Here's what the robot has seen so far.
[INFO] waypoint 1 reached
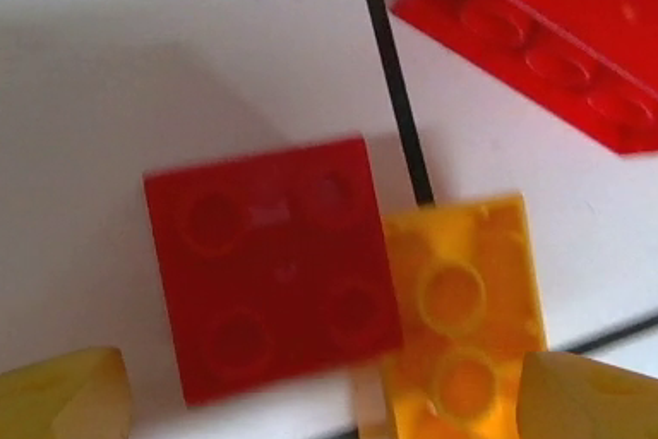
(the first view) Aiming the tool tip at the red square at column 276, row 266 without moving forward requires 0.006 m left and 0.016 m up.
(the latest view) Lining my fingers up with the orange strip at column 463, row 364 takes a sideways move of 0.025 m right.
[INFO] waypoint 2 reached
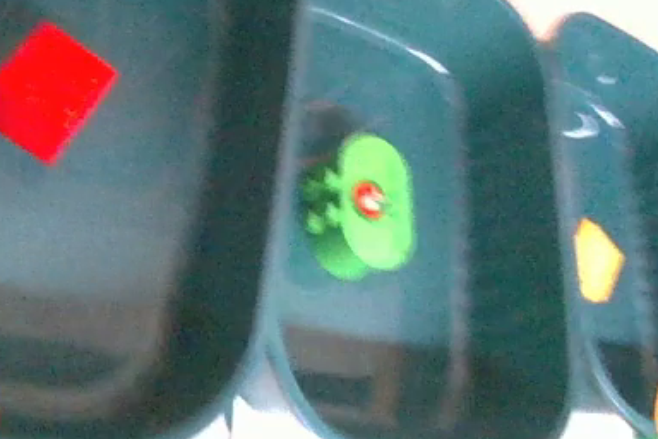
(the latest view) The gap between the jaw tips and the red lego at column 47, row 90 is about 0.182 m.
